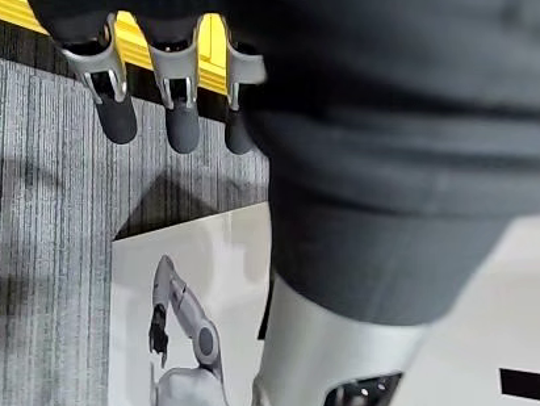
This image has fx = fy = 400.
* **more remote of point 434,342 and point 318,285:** Point 434,342.
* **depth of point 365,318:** 6.6 cm.
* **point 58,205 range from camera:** 55.7 cm.
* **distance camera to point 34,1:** 7.7 cm.
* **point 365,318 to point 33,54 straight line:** 67.3 cm.
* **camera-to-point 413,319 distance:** 6.5 cm.
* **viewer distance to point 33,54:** 57.8 cm.
